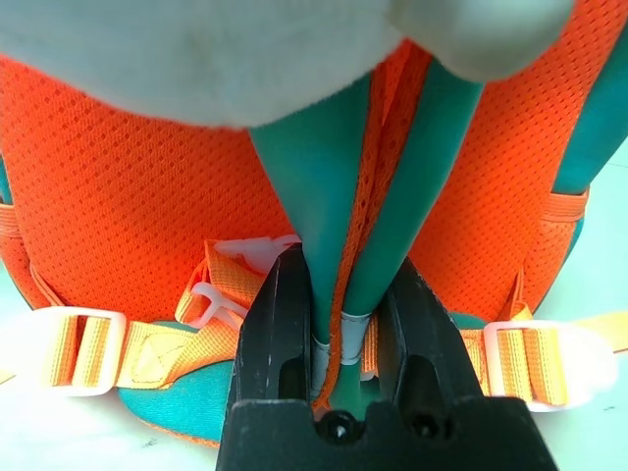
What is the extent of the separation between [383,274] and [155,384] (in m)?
0.099

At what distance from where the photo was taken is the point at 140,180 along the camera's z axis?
11.9cm

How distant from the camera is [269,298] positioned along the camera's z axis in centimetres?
9.2

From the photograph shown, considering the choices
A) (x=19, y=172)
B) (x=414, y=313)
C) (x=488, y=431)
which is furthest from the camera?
(x=19, y=172)

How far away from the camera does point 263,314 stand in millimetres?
87

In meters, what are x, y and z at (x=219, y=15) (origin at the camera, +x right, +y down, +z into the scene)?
(-0.013, -0.032, 0.055)

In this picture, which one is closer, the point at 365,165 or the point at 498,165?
the point at 365,165

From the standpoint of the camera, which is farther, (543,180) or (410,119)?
(543,180)

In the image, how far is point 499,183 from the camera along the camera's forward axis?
11.6cm

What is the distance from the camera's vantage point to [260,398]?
7.0 centimetres

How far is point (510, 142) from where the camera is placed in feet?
0.359

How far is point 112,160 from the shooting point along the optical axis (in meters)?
0.116

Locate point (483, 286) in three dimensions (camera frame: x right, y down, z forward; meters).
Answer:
(0.063, 0.018, 0.137)

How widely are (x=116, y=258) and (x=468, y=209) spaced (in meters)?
0.120

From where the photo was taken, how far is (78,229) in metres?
0.130

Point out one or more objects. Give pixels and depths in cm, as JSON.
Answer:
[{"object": "folded teal strap", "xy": [312, 172], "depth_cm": 7.8}]

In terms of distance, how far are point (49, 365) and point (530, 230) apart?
6.75 inches

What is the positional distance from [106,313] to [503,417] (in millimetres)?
135
